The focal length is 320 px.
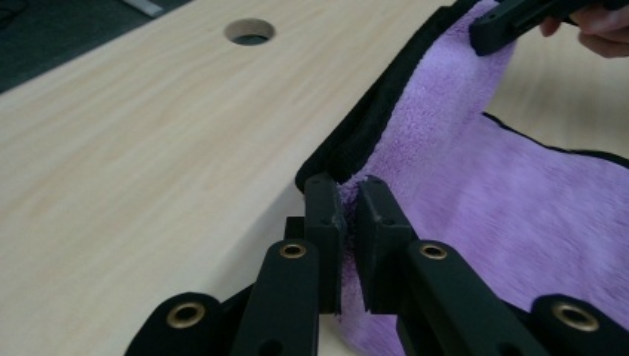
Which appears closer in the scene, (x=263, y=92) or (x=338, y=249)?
(x=338, y=249)

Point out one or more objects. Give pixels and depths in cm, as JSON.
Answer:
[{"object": "towel", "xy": [505, 200], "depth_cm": 20.7}]

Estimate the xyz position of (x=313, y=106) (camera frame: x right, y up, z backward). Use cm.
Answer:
(-0.1, 5.8, -26.1)

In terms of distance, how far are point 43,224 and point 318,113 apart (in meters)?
0.19

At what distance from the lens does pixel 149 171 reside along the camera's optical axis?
213 millimetres

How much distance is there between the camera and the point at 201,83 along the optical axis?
0.879 feet

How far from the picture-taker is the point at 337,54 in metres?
0.31

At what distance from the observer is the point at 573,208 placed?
8.21 inches

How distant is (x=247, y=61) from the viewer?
0.949 feet

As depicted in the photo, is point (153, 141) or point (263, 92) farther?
point (263, 92)

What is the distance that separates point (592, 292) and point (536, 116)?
0.16 m

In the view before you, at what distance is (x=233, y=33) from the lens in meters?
0.33

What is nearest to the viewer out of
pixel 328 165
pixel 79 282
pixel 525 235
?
pixel 328 165

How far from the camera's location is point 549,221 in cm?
20.1

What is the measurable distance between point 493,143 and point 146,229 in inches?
9.55

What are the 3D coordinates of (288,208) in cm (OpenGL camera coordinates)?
(-1.6, -1.9, -20.3)

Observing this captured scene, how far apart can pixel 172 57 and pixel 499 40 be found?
25.6 cm

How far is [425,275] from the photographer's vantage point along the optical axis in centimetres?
6.2
